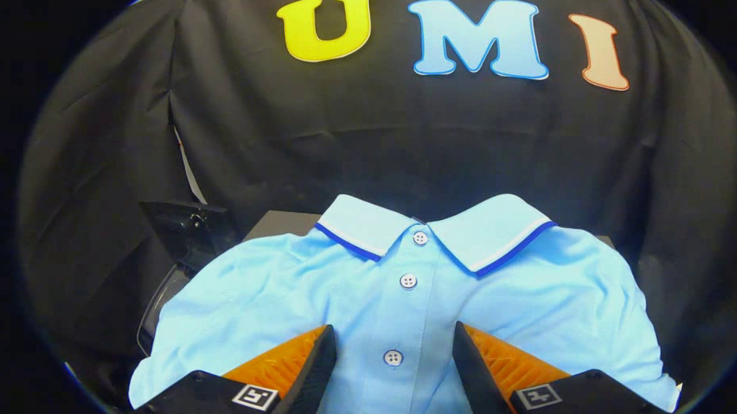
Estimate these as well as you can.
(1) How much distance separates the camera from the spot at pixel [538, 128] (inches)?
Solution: around 23.1 inches
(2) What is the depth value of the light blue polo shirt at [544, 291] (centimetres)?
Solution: around 13.3 centimetres
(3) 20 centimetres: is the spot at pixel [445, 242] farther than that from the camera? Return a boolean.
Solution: false
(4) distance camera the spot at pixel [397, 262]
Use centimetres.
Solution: around 17.5 centimetres
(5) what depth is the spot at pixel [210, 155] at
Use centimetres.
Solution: around 84.8 centimetres
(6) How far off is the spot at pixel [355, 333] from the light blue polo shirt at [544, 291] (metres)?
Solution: around 0.126 metres
